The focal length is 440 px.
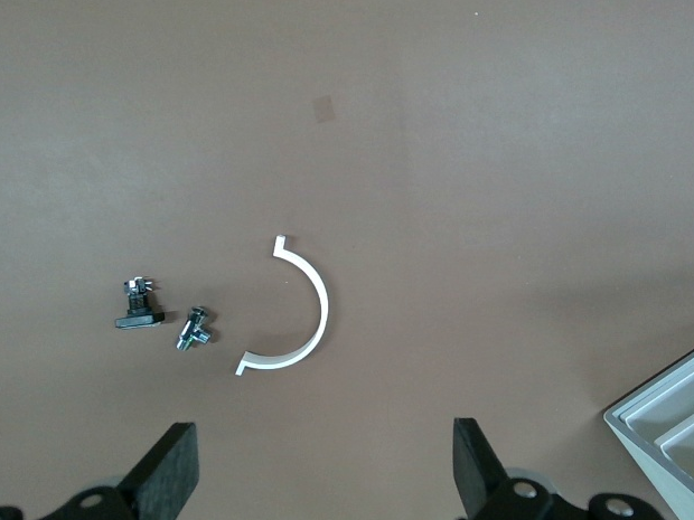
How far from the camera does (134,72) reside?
0.533 m

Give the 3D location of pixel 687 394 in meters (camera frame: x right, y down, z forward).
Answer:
(0.449, 0.177, 0.556)

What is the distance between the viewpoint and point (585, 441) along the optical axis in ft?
1.969

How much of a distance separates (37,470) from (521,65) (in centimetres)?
85.3

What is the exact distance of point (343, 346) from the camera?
58.4cm

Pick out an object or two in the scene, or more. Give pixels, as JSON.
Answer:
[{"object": "white half ring", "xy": [326, 313]}]

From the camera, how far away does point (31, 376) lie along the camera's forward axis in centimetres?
59.7

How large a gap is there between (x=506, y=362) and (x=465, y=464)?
49.5cm

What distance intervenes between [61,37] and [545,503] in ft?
2.185

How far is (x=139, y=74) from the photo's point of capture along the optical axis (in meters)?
0.534

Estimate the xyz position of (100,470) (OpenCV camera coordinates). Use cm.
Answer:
(-35.4, 30.2, 61.8)

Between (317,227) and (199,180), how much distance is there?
160mm

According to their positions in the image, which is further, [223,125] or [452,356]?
[452,356]

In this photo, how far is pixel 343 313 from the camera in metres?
0.577

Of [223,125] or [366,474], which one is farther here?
[366,474]

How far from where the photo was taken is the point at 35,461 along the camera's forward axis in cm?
61.7

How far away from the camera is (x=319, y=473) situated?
2.016ft

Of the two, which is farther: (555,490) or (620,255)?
(555,490)
